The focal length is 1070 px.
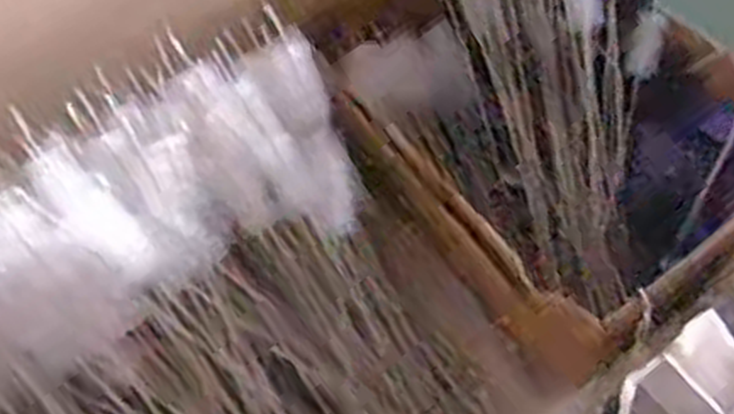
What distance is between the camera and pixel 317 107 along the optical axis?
564 mm

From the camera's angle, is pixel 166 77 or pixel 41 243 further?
pixel 166 77

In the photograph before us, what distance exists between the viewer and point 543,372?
55.9cm

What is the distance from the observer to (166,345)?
0.50 m

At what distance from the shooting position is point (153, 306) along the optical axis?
1.632 feet

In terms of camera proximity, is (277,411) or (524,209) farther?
(524,209)

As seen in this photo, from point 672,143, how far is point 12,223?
1.084 ft

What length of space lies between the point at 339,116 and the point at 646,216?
17.5 cm

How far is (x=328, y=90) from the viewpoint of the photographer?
573mm

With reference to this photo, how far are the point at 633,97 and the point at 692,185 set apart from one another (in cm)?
6.1

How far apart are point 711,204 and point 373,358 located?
0.20 meters

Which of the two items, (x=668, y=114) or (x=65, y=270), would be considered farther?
(x=668, y=114)

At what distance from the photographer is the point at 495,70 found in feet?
2.02

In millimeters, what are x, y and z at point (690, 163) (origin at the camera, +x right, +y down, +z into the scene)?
(178, -23, 570)

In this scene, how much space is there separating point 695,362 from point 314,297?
187mm

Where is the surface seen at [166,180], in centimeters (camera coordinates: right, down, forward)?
(-8.8, -1.3, 50.6)

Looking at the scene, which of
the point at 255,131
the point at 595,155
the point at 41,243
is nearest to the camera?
the point at 41,243

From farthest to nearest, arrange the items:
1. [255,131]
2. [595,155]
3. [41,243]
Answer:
[595,155], [255,131], [41,243]

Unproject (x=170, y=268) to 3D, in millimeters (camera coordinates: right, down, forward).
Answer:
(-85, 26, 502)

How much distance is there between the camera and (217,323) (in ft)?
1.68

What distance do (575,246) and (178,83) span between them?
0.23m

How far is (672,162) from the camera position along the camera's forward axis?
0.57m

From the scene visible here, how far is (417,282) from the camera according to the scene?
22.52 inches
